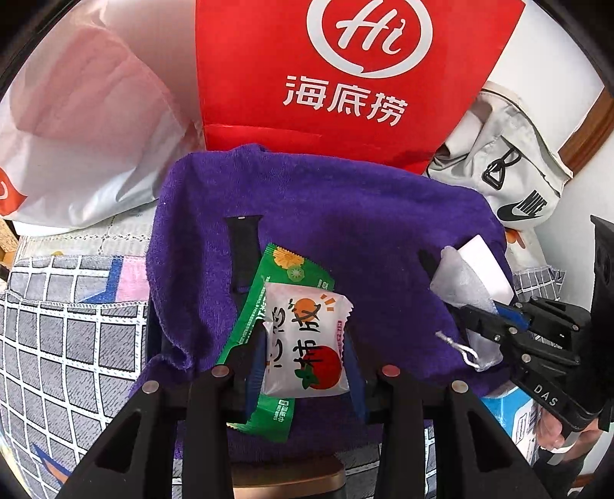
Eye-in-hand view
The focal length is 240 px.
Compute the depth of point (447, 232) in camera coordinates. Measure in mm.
222mm

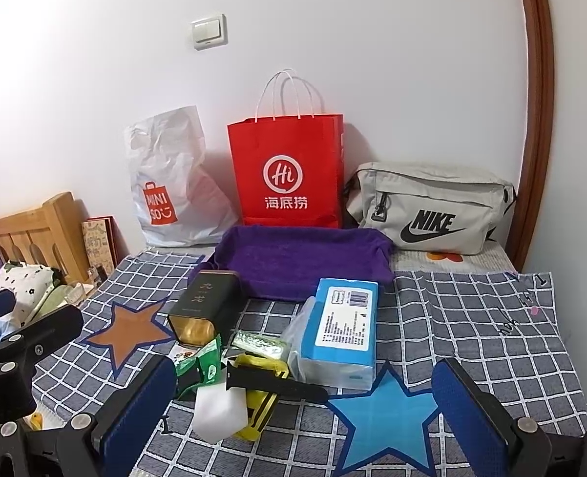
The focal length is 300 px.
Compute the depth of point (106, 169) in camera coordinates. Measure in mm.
844mm

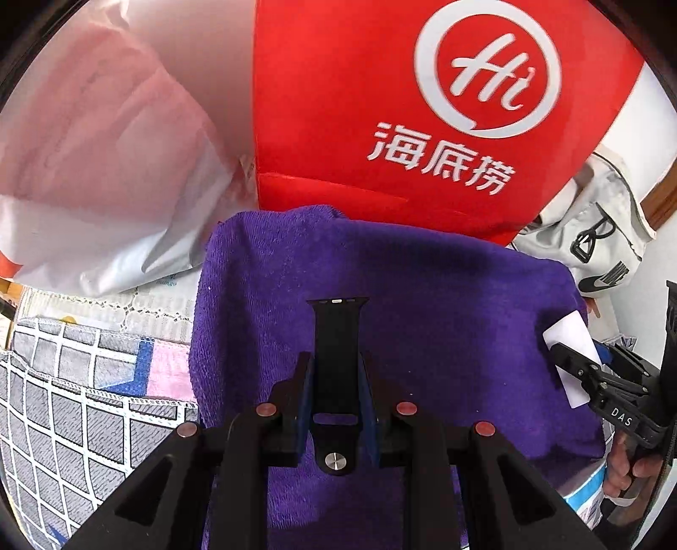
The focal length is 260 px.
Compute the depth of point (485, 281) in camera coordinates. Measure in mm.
199mm

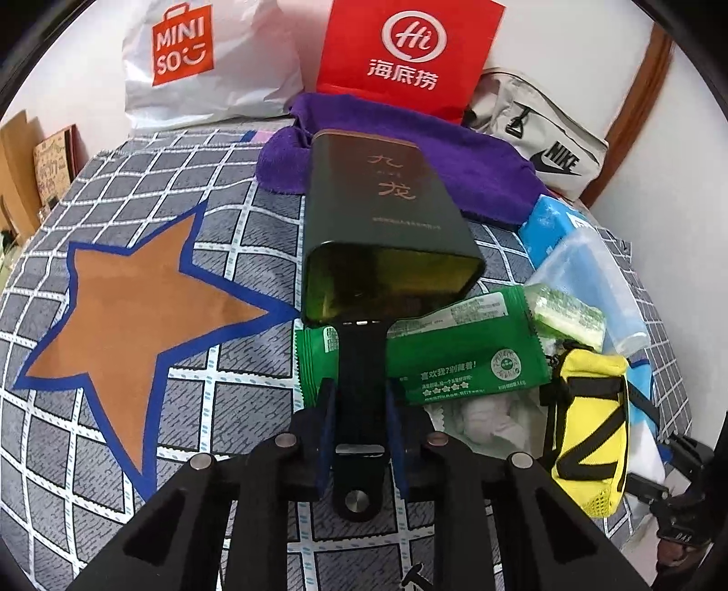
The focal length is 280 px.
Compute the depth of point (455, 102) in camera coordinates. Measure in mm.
308mm

